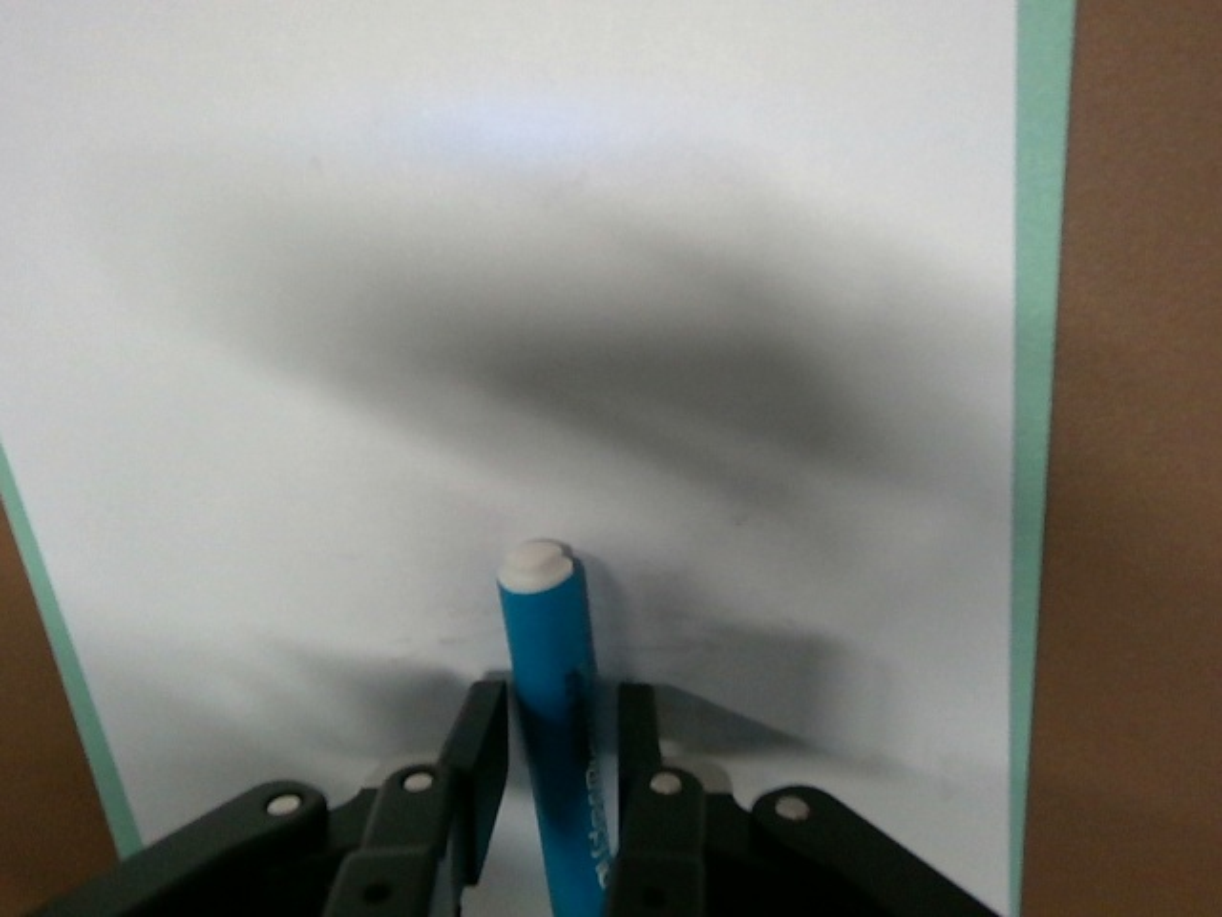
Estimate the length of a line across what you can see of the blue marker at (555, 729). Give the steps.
Actual size ~ 1.5 cm
Edges: (523, 734), (593, 724)
Size in pixels = sqrt((593 - 523)**2 + (734 - 724)**2) = 71 px
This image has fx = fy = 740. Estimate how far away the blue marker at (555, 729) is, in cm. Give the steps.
Distance = focal length * actual size / size in pixels = 740 * 1.5 / 71 = 15.6 cm
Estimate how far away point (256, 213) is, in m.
0.142
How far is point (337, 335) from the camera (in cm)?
14.7
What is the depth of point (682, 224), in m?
0.136
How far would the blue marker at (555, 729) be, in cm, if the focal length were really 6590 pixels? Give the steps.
Distance = focal length * actual size / size in pixels = 6590 * 1.5 / 71 = 139.2 cm
